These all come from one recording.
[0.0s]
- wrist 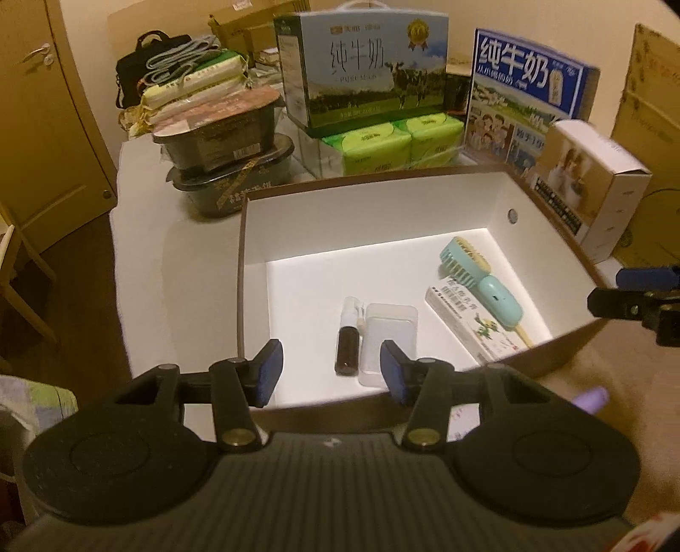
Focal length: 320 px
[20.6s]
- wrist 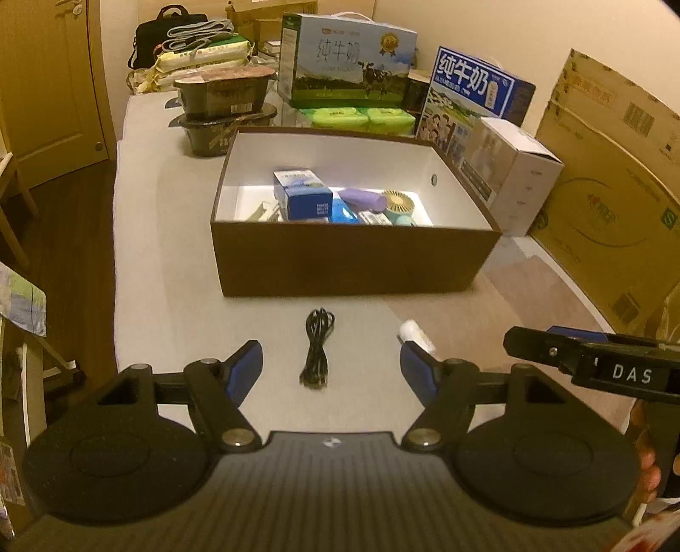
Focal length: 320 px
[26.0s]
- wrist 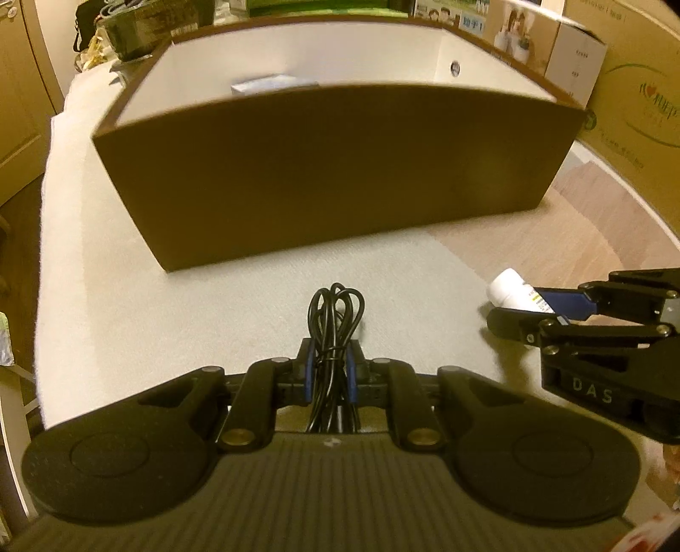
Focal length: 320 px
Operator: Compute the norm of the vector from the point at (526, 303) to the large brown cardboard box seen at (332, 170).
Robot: Around 14.0 centimeters
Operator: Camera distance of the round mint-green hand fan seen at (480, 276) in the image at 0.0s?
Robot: Around 34.6 centimeters
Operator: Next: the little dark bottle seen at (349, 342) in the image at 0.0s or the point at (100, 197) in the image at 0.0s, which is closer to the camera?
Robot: The little dark bottle seen at (349, 342) in the image at 0.0s
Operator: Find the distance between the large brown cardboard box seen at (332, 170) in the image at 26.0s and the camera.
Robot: Around 17.5 centimeters
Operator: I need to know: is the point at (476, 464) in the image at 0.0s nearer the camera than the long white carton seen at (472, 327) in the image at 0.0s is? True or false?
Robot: True
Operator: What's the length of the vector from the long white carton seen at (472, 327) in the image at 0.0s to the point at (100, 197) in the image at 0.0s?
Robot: Around 179.3 centimeters
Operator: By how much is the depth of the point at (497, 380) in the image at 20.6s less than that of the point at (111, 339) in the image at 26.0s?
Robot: 9.5 centimeters
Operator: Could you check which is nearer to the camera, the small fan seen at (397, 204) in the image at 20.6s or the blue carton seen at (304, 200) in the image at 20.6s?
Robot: The blue carton
